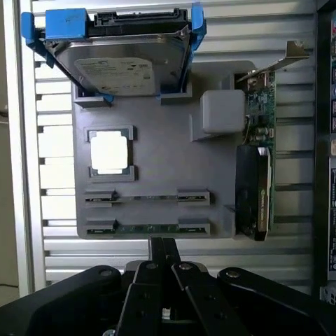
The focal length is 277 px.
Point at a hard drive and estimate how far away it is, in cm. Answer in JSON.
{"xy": [120, 70], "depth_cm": 23.3}
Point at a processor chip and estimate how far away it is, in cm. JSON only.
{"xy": [110, 152], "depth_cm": 31.9}
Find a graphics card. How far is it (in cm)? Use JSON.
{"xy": [258, 188], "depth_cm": 25.3}
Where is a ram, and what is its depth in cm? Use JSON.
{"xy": [148, 228], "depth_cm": 32.4}
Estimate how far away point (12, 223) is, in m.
1.315
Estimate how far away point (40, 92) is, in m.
0.344
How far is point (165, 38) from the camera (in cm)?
18.0
